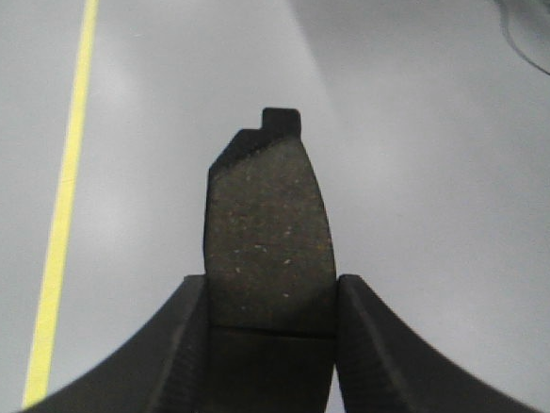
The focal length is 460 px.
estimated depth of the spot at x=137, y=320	47.0 inches
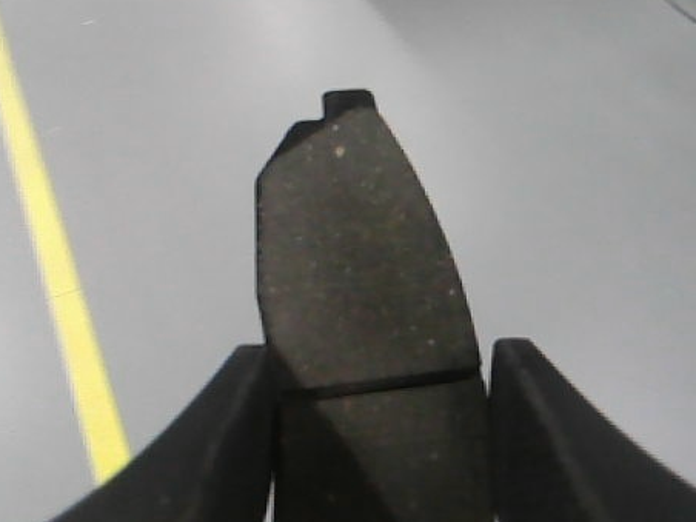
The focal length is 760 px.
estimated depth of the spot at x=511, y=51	75.5 inches
